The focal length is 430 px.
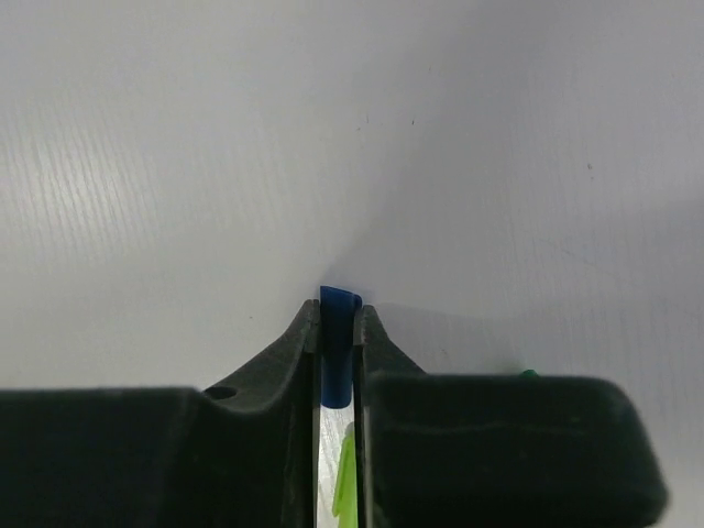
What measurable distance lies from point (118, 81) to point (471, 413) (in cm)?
16.8

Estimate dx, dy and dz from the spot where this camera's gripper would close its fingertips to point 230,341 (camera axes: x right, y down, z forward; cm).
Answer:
(-4.4, 1.2, 0.6)

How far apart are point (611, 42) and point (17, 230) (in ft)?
0.714

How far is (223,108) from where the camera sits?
0.149m

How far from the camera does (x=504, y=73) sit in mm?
144

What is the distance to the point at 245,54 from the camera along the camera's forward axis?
5.80 inches

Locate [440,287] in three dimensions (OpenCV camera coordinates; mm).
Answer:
(28, 9, 151)

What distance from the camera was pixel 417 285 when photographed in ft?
0.495

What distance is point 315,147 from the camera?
149 mm

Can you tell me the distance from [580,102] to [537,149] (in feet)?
0.067

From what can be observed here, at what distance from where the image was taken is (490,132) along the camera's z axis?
0.145m

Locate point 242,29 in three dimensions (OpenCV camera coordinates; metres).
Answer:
(-0.040, -0.079, 0.147)

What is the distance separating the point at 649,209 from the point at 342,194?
0.342 ft

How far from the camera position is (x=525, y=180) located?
146 mm

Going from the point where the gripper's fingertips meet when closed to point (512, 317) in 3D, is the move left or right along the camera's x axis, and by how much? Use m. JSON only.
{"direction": "right", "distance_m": 0.056}

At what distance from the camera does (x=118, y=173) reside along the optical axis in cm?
15.3

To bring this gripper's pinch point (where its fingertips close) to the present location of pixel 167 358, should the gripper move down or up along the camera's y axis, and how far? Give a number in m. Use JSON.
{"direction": "down", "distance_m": 0.019}

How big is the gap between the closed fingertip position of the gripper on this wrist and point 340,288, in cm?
0.9

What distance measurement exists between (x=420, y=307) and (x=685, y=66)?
11.8cm

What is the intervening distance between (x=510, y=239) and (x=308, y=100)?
8.4 cm

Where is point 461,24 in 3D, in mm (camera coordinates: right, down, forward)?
(34, -79, 143)

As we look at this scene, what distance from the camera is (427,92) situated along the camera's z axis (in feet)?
0.477
